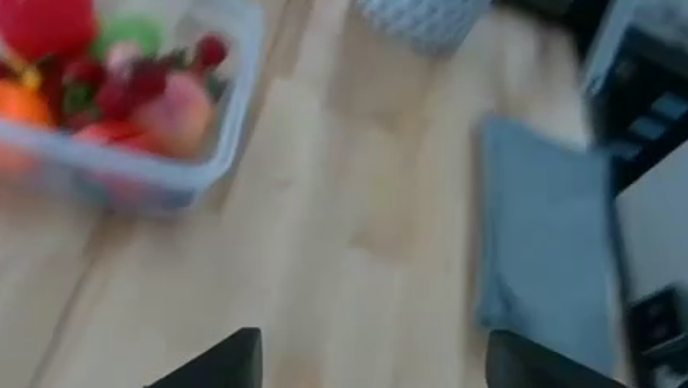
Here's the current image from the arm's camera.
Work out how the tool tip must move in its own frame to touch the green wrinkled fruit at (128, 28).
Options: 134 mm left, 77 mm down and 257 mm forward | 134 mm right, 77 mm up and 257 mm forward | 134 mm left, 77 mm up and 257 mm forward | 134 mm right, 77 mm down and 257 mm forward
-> 134 mm left, 77 mm up and 257 mm forward
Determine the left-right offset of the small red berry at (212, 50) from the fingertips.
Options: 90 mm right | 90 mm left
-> 90 mm left
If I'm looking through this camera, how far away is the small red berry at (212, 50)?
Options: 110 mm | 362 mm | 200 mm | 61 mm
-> 362 mm
